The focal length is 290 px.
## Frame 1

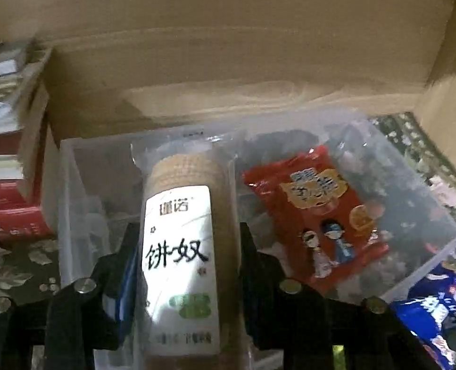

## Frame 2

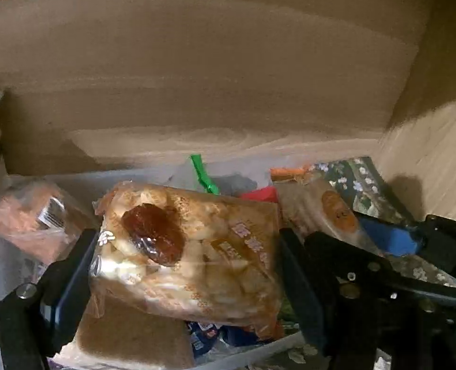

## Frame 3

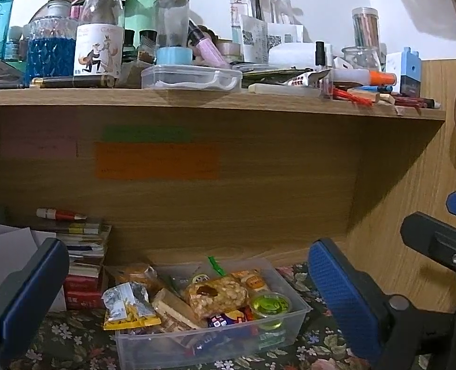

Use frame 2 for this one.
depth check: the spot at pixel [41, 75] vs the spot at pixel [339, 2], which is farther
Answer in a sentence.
It's the spot at pixel [339, 2].
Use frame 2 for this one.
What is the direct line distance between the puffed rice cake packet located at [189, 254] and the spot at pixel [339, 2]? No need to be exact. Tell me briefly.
29 cm
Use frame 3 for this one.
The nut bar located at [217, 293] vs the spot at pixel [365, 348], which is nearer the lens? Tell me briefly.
Closer: the spot at pixel [365, 348]
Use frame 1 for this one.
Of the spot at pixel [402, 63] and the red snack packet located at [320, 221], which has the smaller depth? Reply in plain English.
The red snack packet located at [320, 221], by the look of it.
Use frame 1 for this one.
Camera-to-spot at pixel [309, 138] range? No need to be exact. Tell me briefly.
Somewhere near 28 cm.
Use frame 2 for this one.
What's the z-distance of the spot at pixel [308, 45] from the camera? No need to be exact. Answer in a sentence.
That's 27 cm.
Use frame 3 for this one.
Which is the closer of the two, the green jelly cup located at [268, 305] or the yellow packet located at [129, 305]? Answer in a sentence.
The yellow packet is in front.
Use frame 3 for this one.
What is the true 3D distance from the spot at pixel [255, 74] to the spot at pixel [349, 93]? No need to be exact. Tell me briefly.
Straight line: 11 cm.
